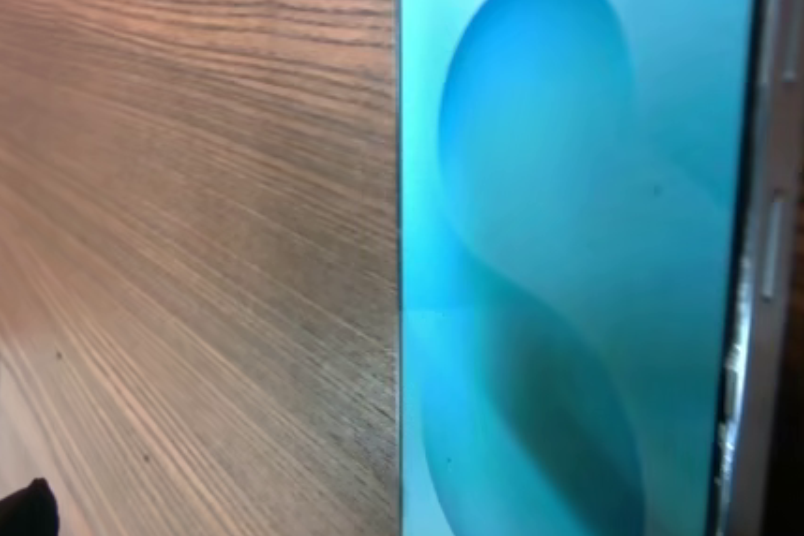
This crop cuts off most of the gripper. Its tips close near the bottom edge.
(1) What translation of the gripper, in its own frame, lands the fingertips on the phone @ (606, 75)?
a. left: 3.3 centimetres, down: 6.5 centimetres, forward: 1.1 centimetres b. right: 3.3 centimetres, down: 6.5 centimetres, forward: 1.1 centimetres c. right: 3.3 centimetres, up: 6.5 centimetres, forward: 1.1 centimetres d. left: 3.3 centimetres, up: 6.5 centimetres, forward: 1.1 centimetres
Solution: c. right: 3.3 centimetres, up: 6.5 centimetres, forward: 1.1 centimetres
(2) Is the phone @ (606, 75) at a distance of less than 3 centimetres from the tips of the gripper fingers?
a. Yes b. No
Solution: b. No
